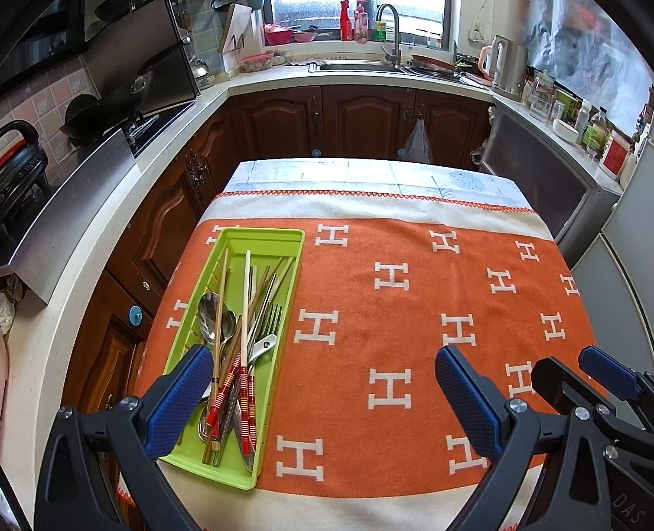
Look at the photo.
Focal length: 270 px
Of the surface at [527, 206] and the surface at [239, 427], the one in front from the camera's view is the surface at [239, 427].
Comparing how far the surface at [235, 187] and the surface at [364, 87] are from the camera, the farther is the surface at [364, 87].
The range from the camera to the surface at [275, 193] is 45.6 centimeters.
